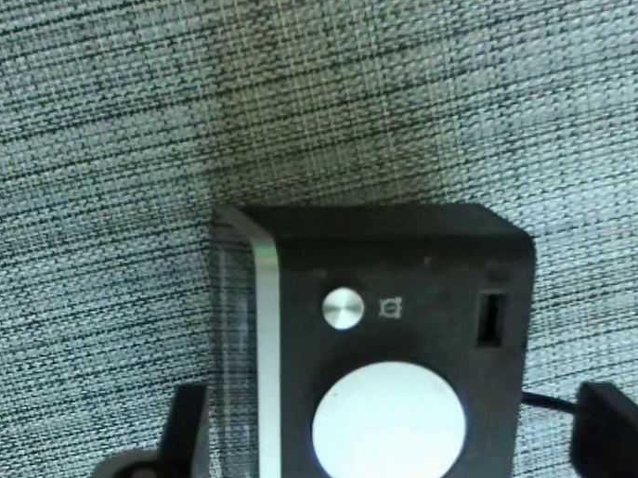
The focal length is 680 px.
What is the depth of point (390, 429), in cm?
17.7
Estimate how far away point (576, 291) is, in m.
0.237
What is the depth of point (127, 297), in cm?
23.5
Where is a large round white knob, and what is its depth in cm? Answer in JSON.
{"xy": [390, 430], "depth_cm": 17.7}
